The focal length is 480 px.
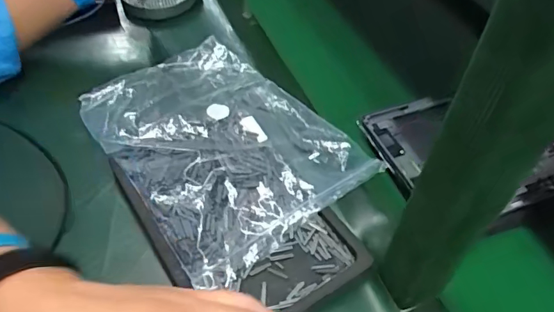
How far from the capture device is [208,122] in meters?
0.512

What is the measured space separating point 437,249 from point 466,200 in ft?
0.183

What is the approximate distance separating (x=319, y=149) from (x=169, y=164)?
0.157 meters

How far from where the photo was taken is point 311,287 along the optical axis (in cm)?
40.7

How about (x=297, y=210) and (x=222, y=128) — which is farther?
(x=222, y=128)

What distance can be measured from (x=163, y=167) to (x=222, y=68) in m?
0.184

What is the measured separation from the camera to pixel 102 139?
487 millimetres

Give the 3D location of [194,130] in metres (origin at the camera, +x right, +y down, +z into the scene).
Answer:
(-0.087, -0.026, 0.497)

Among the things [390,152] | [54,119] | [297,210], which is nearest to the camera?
[297,210]

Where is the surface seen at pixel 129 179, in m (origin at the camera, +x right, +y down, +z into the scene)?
(-0.145, 0.024, 0.466)

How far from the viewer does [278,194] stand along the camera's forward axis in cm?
46.4

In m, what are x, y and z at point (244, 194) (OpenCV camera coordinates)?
(-0.031, 0.037, 0.463)

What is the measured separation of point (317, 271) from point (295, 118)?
19.5cm

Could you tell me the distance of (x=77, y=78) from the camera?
2.058 feet

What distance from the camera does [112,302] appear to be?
9.68 inches

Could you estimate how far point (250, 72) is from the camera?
0.595 meters

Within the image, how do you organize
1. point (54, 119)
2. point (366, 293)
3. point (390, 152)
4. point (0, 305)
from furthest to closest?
point (54, 119), point (390, 152), point (366, 293), point (0, 305)

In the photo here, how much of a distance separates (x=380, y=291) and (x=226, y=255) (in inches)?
5.37

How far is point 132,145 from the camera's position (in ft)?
1.564

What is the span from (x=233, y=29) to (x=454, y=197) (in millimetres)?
462

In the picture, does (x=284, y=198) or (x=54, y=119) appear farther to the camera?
(x=54, y=119)

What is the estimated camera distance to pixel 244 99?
550 millimetres

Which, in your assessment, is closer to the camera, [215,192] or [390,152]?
[215,192]
